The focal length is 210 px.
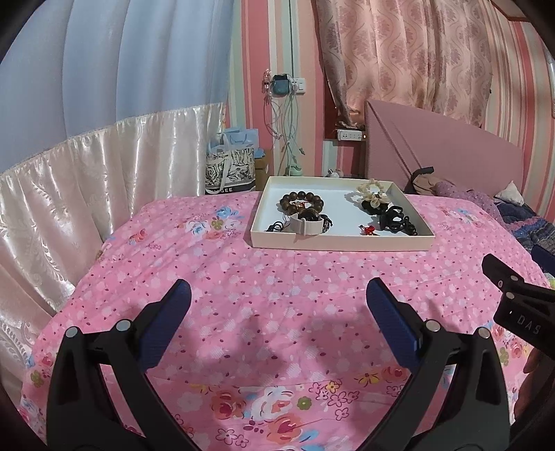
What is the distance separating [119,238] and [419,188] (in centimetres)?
135.1

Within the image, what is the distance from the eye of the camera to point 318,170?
1.266m

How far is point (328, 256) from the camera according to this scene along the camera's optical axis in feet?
1.103

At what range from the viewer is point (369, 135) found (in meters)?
1.030

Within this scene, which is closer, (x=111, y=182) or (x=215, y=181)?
(x=111, y=182)

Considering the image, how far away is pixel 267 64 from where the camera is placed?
944mm

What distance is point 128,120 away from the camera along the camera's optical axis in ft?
1.242

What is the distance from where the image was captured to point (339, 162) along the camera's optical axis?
1.238m

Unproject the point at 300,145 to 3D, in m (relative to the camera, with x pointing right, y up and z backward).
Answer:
(0.136, 0.441, -1.190)

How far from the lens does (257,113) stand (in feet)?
3.614

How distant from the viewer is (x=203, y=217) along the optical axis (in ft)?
1.419

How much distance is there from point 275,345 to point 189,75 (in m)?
0.719

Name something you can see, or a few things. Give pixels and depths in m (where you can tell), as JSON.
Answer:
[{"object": "dark wooden bead bracelet", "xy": [301, 201]}, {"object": "patterned bag", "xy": [229, 170], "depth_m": 0.835}, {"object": "shallow white tray", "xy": [340, 241], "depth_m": 0.334}, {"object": "pink floral bedspread", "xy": [243, 278], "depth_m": 0.301}, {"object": "cream shell-like scrunchie", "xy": [373, 190]}, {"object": "pale strap", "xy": [307, 226], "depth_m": 0.321}]

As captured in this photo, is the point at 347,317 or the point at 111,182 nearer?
the point at 347,317

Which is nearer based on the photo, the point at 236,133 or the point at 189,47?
the point at 189,47

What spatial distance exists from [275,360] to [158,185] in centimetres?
58.9

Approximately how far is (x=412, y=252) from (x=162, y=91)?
713mm

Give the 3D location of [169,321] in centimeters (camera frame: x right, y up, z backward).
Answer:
(-4.8, -4.4, -7.9)
